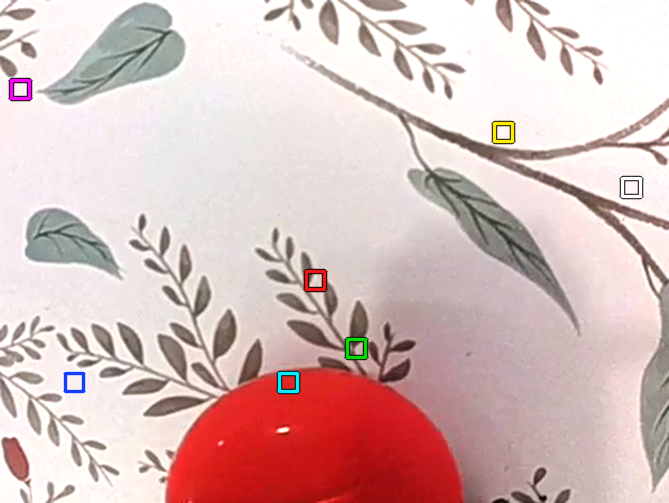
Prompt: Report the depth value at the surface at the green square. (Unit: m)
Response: 0.100 meters.

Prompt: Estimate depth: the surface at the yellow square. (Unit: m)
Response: 0.101 meters.

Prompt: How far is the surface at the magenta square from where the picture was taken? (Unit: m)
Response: 0.106 meters.

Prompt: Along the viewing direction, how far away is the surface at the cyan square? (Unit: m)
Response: 0.087 meters.

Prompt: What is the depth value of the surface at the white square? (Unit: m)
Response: 0.099 meters.

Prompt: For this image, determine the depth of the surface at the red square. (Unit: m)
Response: 0.101 meters.

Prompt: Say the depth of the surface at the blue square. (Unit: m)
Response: 0.102 meters.

